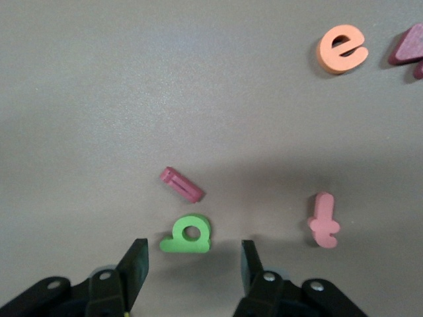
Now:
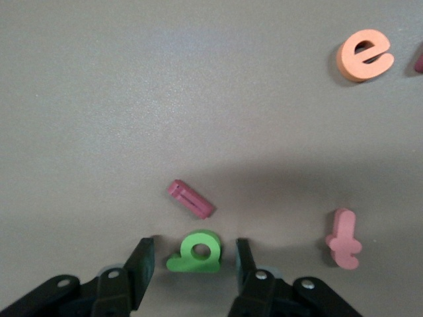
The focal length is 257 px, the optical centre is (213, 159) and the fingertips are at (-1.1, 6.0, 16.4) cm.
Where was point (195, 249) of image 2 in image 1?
[186, 231]
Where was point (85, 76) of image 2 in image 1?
[82, 70]
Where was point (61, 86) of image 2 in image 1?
[59, 80]
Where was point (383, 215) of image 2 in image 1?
[359, 198]
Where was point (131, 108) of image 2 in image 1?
[125, 100]
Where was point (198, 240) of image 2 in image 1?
[189, 222]
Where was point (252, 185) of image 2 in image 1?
[240, 172]
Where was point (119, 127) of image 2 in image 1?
[114, 118]
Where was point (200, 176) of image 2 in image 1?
[190, 164]
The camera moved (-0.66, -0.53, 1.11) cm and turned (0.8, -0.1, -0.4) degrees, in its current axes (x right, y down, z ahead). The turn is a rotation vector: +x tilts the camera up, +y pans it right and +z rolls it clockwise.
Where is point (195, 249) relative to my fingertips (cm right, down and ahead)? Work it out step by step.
Match in image 1: (186, 231)
Lens distortion: small
With the camera's turn undone = (186, 231) rotated by (-0.8, 0.1, 0.4) degrees = (186, 235)
Parallax in y = 235 - 249 = -14 px
Pixels from centre = 235 - 159 = 76 px
Depth = (focal length * move down - pixels from centre * move ahead) / parallax = (257 * (-0.53) - 76 * 1.11) / (-14) = (-136.21 - 84.36) / (-14) = -220.57 / (-14) = 15.8 cm
Right of the camera = (x - centre x) * depth / focal length = (195 - 213) * 15.8 / 257 = -1.1 cm
Down from the camera = (y - centre y) * depth / focal length = (249 - 159) * 15.8 / 257 = 5.5 cm
From the fingertips = (right, down, depth) - fingertips = (-1.1, 5.5, 15.8) - (-1.1, 6.0, 16.4) = (0.0, -0.5, -0.6) cm
Would closing now pinch that exact spot? yes
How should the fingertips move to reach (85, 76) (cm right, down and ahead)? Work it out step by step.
Match in image 1: (82, 70)
Lens distortion: small
With the camera's turn undone = (82, 70) rotated by (-0.8, 0.1, 0.4) degrees = (84, 73)
Parallax in y = 73 - 76 = -3 px, too small to triangulate
Depth by eye ~ 15.8 cm
Right of the camera = (x - centre x) * depth / focal length = (85 - 213) * 15.8 / 257 = -7.9 cm
Down from the camera = (y - centre y) * depth / focal length = (76 - 159) * 15.8 / 257 = -5.1 cm
From the fingertips = (right, down, depth) - fingertips = (-7.9, -5.1, 15.8) - (-1.1, 6.0, 16.4) = (-6.8, -11.1, -0.6) cm
Would closing now pinch that exact spot? no
